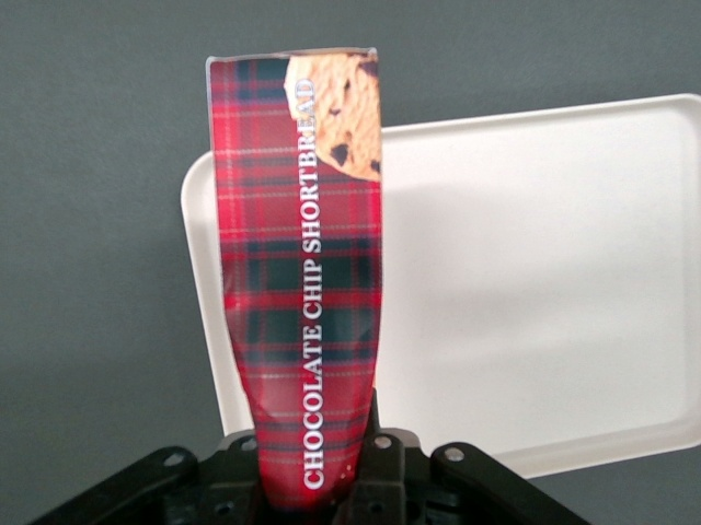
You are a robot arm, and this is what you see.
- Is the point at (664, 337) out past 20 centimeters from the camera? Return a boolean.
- true
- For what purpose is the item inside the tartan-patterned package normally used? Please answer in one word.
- Eating
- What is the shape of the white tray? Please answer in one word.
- Rectangular
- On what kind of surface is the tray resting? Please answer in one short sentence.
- The tray is resting on a plain, dark grey surface.
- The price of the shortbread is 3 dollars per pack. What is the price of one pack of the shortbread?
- 3 dollars
